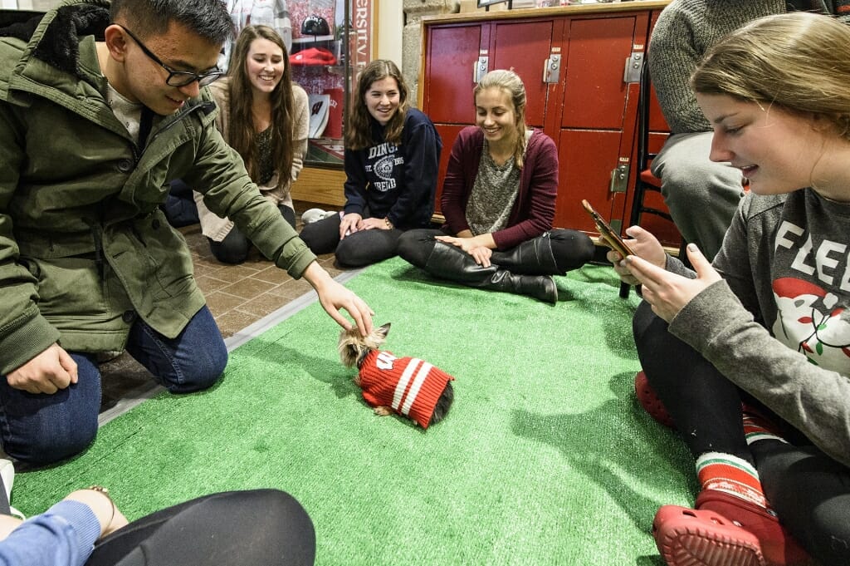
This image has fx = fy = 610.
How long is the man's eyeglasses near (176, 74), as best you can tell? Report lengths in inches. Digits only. 7.0
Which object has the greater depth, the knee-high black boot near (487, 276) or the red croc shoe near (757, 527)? knee-high black boot
